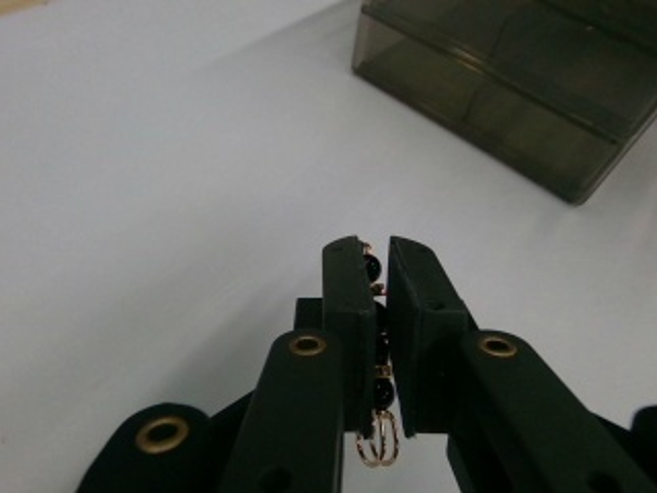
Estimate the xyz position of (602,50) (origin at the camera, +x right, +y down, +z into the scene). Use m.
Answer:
(0.099, -0.071, 0.158)

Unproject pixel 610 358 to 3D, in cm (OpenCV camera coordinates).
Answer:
(10.1, 4.0, 15.7)

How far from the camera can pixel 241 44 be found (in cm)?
23.9

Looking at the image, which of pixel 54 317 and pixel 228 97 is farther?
pixel 228 97

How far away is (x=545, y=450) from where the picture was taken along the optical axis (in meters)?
0.048

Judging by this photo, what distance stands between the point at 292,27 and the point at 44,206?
0.164 m

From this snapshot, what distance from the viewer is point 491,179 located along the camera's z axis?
0.202m

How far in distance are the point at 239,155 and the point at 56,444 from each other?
0.401 ft

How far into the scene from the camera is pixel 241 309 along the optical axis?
15.1 centimetres

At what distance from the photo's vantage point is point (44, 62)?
0.697 ft

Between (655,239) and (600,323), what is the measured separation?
6.0 cm

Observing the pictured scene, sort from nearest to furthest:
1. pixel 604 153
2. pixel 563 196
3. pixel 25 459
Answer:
pixel 25 459
pixel 604 153
pixel 563 196

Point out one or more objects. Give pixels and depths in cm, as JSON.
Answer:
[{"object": "box", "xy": [516, 97], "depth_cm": 18.7}]

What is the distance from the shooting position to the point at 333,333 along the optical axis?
75mm

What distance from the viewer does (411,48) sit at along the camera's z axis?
205 millimetres

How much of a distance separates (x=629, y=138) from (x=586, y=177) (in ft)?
0.076

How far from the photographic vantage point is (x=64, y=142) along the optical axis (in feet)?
0.606

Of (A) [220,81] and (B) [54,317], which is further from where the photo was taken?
(A) [220,81]
